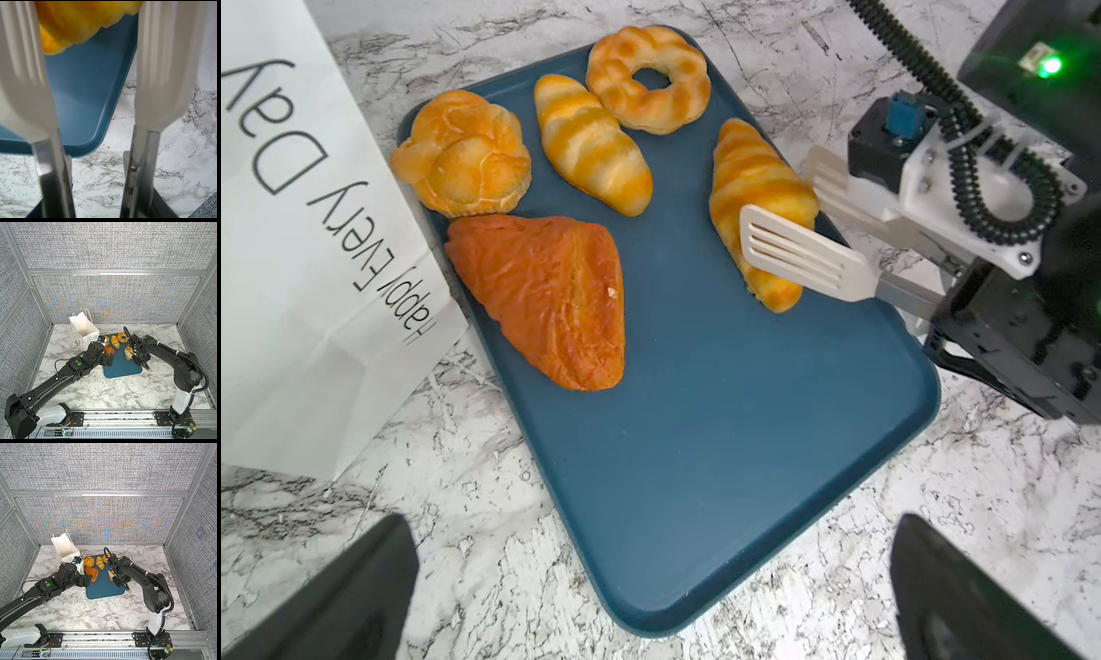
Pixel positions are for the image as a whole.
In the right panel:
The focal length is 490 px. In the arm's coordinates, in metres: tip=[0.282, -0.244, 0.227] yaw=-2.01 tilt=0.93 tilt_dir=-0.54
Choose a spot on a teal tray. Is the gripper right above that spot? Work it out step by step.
Teal tray: pixel (723, 421)
Going straight down, the gripper lands at: (590, 529)
Gap right in the picture ≈ 0.084 m
Gap up in the picture ≈ 0.059 m
Picture right, in the arm's axes = (cos(yaw), sin(yaw)) = (cos(-2.01), sin(-2.01)) = (-0.425, -0.905)
Picture up, in the arm's axes = (-sin(yaw), cos(yaw)) = (0.905, -0.425)
Move = gap right × picture right + gap up × picture up = 0.084 × (-0.425, -0.905) + 0.059 × (0.905, -0.425) = (0.018, -0.101) m
New position = tip + move = (0.282, -0.244) + (0.018, -0.101) = (0.300, -0.345) m
Distance to move = √(0.018² + (-0.101)²) = 0.103 m
Lined up (within 0.02 m)? 0.103 ≥ 0.02, so no
